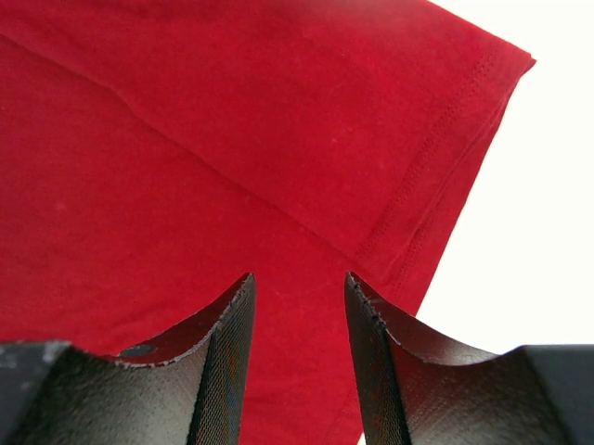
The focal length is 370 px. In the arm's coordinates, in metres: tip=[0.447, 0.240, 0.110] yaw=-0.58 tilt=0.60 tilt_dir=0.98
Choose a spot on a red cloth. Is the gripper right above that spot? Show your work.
Red cloth: at (192, 144)
Going straight down, the gripper lands at: (301, 218)
Error right in the picture: about -0.065 m
Error up in the picture: about 0.047 m
Picture right, in the arm's axes = (cos(yaw), sin(yaw)) = (cos(-0.58), sin(-0.58)) = (0.836, -0.548)
Picture up, in the arm's axes = (-sin(yaw), cos(yaw)) = (0.548, 0.836)
Move = error right * picture right + error up * picture up = -0.065 * (0.836, -0.548) + 0.047 * (0.548, 0.836) = (-0.029, 0.075) m
Target = tip + move = (0.447, 0.240) + (-0.029, 0.075) = (0.418, 0.315) m
Length of the move = sqrt((-0.029)^2 + 0.075^2) = 0.080 m
Lined up (within 0.02 m)? 0.080 >= 0.02, so no
